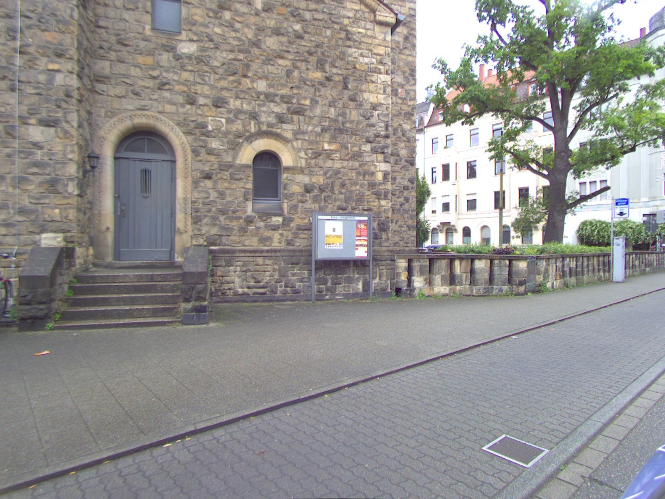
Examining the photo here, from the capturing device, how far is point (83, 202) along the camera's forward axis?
312 inches

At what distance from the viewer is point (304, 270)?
31.4 feet

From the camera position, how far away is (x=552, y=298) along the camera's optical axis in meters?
10.6

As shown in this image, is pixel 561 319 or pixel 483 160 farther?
pixel 483 160

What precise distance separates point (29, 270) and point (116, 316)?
1.38 m

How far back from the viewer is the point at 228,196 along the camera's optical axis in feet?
30.1

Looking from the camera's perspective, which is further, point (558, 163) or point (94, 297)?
point (558, 163)

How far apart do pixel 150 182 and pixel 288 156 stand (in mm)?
3059

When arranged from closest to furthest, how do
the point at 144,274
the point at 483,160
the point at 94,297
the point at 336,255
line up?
the point at 94,297, the point at 144,274, the point at 336,255, the point at 483,160

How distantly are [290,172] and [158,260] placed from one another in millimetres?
3445

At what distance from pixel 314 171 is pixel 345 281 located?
262 centimetres

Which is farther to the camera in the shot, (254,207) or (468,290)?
(468,290)

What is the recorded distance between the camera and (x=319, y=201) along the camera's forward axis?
32.0ft

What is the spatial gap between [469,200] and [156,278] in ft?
154

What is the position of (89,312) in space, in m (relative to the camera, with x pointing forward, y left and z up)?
(6.65, 3.87, -0.97)

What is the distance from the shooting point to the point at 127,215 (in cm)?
890

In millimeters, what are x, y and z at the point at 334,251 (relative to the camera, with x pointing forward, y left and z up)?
(9559, -48, -39)

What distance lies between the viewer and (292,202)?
9.60m

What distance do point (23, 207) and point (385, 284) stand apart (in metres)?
7.42

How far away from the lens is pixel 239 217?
9239mm

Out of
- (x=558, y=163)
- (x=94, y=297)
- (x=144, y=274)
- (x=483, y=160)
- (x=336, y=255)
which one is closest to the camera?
(x=94, y=297)

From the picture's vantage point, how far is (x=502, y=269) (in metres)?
11.0

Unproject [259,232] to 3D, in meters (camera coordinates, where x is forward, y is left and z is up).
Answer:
(9.38, 1.64, 0.38)
